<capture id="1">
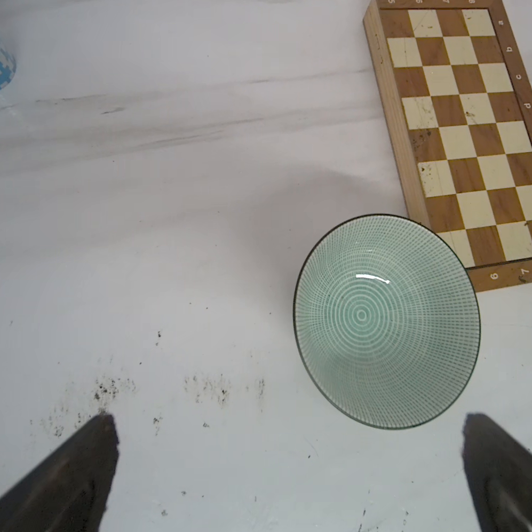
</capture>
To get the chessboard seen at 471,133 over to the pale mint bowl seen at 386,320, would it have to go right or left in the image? left
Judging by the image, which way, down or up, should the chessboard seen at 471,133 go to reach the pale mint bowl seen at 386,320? down
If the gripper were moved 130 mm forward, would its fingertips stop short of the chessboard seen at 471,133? yes
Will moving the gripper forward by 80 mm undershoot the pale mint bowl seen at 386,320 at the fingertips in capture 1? yes
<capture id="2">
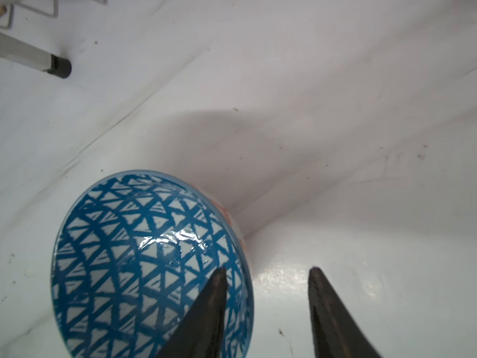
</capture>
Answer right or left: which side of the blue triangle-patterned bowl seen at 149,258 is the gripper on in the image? right
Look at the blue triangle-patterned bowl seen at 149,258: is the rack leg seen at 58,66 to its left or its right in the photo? left
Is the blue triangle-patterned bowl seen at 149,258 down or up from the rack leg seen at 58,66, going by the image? down
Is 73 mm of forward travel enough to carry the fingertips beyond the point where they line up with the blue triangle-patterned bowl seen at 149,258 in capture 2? yes
